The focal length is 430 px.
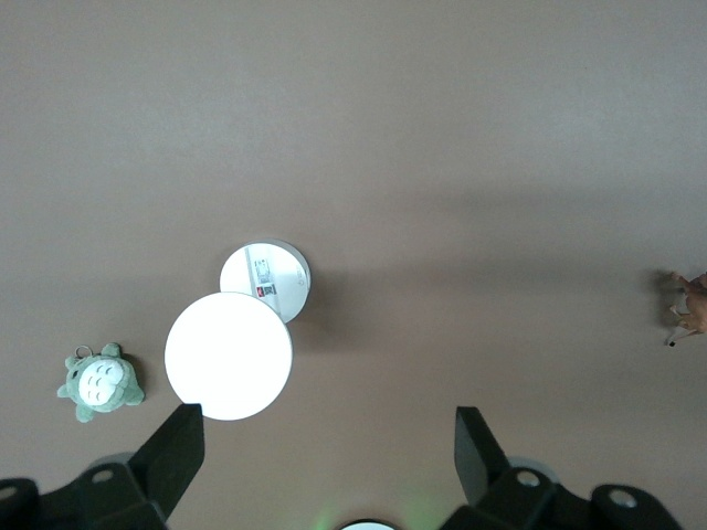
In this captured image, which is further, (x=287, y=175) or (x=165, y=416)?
(x=165, y=416)

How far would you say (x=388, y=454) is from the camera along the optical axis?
0.67m

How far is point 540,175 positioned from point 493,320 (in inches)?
8.31

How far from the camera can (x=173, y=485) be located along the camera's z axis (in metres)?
0.13

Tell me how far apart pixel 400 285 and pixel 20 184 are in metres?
0.53

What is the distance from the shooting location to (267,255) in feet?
1.86

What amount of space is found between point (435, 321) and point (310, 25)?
0.42m

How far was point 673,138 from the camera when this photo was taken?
552mm

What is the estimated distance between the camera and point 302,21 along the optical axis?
1.698ft

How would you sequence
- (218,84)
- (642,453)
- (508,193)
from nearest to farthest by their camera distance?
(218,84)
(508,193)
(642,453)

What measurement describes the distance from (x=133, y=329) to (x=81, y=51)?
371 millimetres

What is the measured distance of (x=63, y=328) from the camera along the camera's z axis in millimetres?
622

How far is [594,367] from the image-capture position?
0.64 metres

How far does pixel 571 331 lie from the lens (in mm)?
620

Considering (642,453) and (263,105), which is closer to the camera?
(263,105)

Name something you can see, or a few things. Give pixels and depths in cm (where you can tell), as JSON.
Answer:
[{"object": "grey-white plush", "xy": [101, 382], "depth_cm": 58.2}, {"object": "lion", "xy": [694, 310]}]

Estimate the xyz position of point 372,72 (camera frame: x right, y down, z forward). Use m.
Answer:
(0.020, -0.247, 0.533)

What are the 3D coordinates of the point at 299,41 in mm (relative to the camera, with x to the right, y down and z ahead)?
(-70, -281, 523)
